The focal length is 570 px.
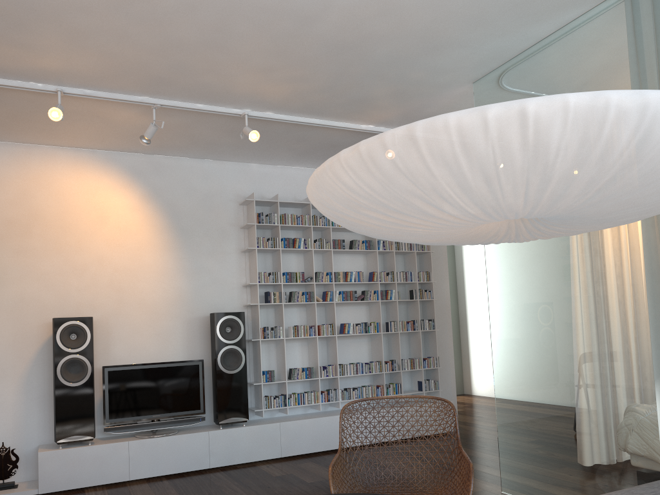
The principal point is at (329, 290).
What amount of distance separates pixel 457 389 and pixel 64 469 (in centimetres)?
632

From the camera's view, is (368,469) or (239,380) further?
(239,380)

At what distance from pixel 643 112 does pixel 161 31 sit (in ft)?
8.56

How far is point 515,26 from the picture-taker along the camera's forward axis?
3227mm

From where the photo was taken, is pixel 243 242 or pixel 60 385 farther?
pixel 243 242

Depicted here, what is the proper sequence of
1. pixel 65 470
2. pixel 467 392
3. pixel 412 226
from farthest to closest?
pixel 467 392 > pixel 65 470 > pixel 412 226

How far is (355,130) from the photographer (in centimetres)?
469

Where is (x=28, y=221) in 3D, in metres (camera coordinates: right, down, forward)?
(-2.47, -0.57, 4.67)

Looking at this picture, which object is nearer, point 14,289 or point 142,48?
point 142,48

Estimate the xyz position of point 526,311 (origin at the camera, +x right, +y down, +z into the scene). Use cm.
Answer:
(122, 13, 354)

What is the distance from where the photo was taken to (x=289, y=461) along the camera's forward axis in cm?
498

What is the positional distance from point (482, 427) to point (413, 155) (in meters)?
5.20

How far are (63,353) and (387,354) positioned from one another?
3.14 metres

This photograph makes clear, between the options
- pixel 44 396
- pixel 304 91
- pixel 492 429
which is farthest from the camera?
pixel 492 429

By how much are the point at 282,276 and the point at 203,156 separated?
4.34 ft

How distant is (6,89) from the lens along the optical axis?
12.1ft

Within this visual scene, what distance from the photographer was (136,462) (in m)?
4.54

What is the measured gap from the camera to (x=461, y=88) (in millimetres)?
4045

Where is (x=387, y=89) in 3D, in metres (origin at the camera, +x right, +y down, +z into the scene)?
(0.41, -1.41, 4.01)

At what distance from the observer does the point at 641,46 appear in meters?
2.83

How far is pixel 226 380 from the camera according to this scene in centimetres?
494

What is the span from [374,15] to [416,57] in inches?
22.8

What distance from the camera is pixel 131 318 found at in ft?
16.3
